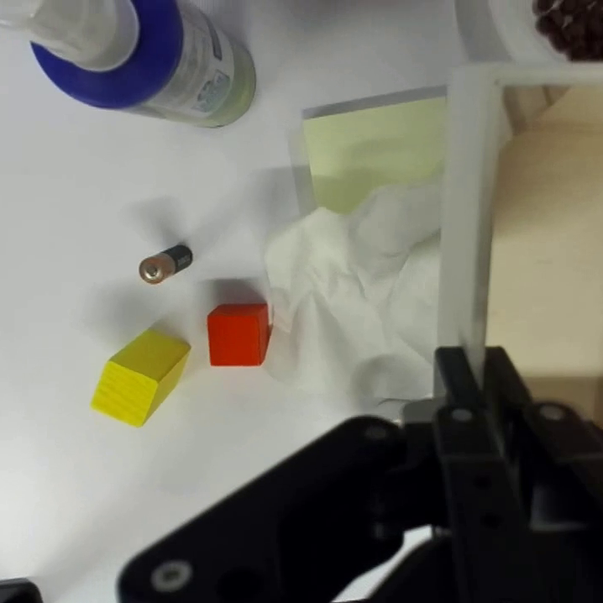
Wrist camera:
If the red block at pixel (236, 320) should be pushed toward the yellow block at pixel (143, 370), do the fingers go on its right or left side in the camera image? right
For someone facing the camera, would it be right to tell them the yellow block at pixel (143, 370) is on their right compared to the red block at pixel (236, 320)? yes
